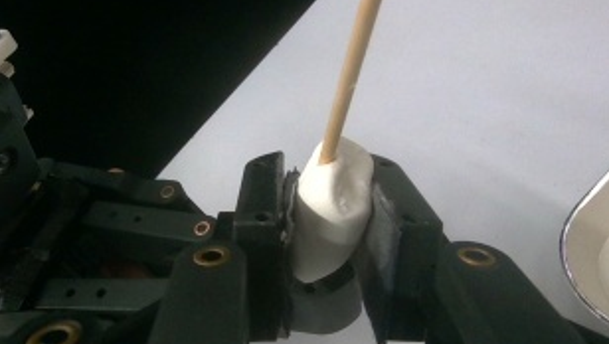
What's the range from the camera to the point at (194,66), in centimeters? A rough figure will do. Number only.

92

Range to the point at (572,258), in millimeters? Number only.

158

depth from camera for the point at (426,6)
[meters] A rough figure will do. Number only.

0.31

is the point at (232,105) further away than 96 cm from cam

No.

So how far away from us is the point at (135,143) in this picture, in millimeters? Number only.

974

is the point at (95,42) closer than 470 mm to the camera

No.

